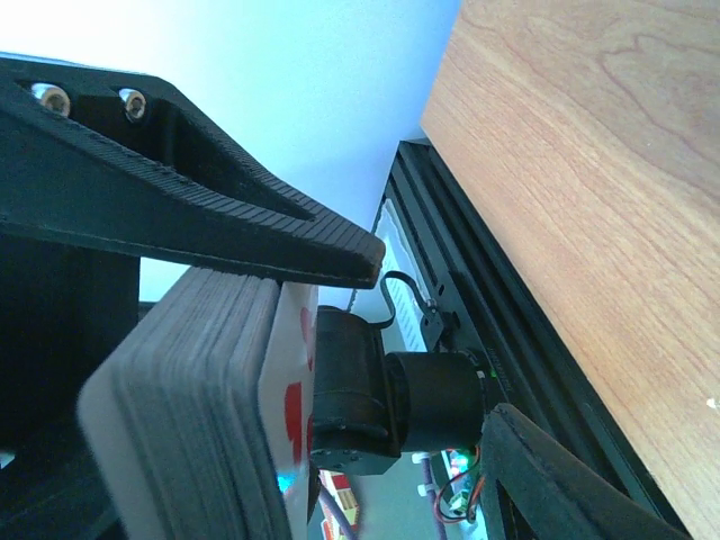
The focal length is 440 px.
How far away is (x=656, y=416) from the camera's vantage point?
176mm

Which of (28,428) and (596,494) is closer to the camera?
(596,494)

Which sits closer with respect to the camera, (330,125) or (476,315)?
(476,315)

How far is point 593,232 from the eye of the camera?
0.706ft

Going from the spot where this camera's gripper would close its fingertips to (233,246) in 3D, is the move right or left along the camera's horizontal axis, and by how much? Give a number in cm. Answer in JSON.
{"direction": "left", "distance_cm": 2.2}

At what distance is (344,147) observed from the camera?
48.8 cm

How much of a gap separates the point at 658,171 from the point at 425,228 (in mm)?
235

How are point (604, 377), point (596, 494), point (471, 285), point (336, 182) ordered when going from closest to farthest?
point (596, 494), point (604, 377), point (471, 285), point (336, 182)

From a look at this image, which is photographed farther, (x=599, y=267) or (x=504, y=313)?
(x=504, y=313)

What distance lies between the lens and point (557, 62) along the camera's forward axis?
249 mm

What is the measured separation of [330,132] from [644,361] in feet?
1.233

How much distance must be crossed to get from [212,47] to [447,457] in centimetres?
40.3

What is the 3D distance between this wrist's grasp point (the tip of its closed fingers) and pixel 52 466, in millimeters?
76

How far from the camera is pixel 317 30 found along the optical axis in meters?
0.404

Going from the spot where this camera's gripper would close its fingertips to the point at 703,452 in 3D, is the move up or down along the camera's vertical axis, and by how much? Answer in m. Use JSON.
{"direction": "down", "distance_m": 0.033}

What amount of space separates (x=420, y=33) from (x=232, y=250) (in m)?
0.423

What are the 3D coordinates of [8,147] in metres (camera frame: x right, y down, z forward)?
(-0.050, -0.017, 0.062)

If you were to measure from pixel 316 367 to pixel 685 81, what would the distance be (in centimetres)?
20.7

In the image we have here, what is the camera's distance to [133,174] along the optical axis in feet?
0.215

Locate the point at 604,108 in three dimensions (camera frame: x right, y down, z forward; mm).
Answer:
(119, -78, 213)

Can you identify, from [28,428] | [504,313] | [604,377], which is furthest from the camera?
[504,313]

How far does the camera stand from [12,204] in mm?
64

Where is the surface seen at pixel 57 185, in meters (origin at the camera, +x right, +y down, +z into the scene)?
(-0.044, -0.012, 0.064)

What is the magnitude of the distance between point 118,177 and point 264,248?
0.94 inches

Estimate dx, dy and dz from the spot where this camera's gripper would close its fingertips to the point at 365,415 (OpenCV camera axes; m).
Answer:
(0.001, 0.041, 0.130)

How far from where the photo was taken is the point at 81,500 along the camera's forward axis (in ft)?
0.169

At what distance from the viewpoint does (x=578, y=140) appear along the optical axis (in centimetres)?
22.9
